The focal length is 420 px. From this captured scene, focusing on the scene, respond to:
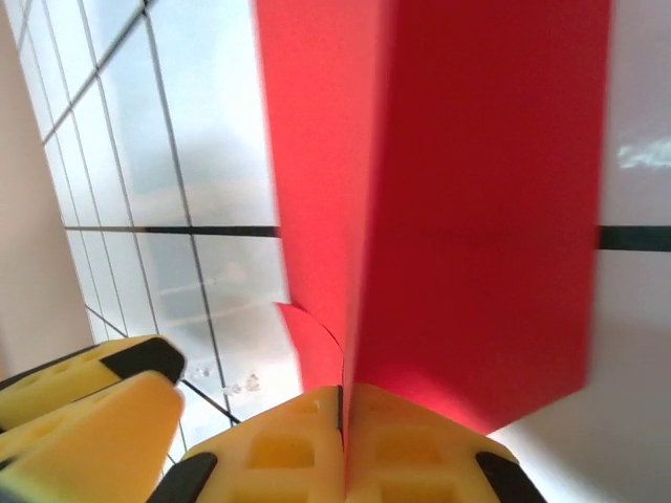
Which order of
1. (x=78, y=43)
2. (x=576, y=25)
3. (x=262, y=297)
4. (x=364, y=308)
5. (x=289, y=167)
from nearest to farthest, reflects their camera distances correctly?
(x=576, y=25) → (x=364, y=308) → (x=289, y=167) → (x=262, y=297) → (x=78, y=43)

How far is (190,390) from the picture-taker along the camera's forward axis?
0.866 feet

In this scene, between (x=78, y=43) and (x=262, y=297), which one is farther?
(x=78, y=43)

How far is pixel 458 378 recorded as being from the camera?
91mm

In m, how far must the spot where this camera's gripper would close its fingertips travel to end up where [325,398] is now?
0.01

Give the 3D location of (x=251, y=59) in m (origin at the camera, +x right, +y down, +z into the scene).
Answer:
(-0.026, -0.062, 0.129)

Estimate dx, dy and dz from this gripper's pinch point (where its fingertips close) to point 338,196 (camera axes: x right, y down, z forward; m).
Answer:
(-0.001, -0.050, 0.016)

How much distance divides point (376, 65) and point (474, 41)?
2.4 centimetres

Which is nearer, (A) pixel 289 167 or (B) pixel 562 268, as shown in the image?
(B) pixel 562 268

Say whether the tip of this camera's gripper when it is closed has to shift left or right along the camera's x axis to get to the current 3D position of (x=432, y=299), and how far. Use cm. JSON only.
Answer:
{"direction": "right", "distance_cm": 1.9}

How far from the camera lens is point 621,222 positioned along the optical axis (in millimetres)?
65

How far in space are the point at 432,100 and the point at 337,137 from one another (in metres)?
0.03

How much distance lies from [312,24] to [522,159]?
64 millimetres

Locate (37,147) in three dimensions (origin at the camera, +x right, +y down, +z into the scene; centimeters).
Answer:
(-36.9, -13.5, 50.8)

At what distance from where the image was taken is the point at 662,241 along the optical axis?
0.06 m

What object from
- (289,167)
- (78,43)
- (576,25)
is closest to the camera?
(576,25)

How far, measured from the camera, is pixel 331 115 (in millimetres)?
104

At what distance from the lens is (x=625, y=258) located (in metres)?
0.07

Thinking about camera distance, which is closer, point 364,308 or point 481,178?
point 481,178

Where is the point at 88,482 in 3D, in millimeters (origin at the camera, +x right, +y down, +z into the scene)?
(-57, 53, 96)

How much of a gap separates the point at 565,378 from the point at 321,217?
0.07 m

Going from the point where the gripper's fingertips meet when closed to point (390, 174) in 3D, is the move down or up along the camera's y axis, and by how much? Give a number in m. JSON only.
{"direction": "up", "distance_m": 0.051}

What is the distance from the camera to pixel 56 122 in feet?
1.30

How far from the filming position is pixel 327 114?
0.10 meters

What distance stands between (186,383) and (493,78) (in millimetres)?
258

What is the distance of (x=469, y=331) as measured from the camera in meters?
0.09
